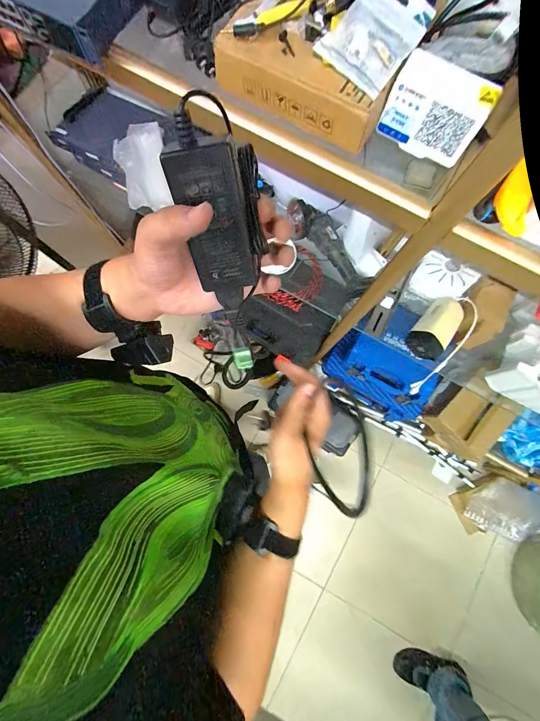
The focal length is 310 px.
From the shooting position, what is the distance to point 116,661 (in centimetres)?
17.4

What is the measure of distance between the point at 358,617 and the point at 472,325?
160.9 centimetres

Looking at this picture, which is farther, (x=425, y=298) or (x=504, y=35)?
(x=425, y=298)

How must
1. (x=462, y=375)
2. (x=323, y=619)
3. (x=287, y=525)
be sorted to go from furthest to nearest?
(x=323, y=619) → (x=462, y=375) → (x=287, y=525)

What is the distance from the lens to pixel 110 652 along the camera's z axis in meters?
0.174

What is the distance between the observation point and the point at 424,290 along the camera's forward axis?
2.889 ft

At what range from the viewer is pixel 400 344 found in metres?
1.049

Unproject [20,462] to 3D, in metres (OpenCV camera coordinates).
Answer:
(-0.156, 0.064, 0.191)

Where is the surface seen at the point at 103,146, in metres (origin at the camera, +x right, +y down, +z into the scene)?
(-0.459, -0.589, 0.843)

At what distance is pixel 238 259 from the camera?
0.240 meters

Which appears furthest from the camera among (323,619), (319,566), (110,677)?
(323,619)

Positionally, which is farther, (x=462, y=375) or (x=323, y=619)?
(x=323, y=619)

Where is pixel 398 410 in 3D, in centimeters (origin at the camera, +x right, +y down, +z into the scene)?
(49.7, 19.4, 118.4)

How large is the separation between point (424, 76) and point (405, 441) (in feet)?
4.720

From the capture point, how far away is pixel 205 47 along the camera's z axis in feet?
1.328

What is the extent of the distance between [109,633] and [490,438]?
47.84 inches

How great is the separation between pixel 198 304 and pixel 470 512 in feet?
5.486

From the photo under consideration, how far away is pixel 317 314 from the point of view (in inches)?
43.16

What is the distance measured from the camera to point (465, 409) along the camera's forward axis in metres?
1.077

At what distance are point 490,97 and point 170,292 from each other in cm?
41.4

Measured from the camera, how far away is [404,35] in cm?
36.5

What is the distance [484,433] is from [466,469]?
558 mm

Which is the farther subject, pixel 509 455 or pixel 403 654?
pixel 403 654
